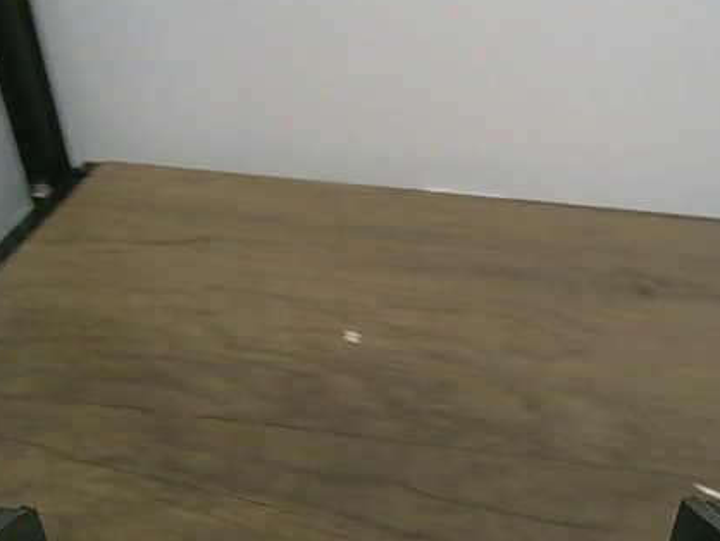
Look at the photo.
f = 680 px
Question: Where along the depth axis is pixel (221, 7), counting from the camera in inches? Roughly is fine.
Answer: 18in

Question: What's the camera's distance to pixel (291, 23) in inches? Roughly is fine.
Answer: 18in

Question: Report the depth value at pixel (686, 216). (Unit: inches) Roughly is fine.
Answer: 20in

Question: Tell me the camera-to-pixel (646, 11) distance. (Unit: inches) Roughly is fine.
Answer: 17in

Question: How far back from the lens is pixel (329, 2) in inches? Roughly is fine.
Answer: 18in

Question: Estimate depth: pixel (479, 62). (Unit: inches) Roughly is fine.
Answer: 18in

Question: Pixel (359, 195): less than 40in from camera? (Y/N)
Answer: Y

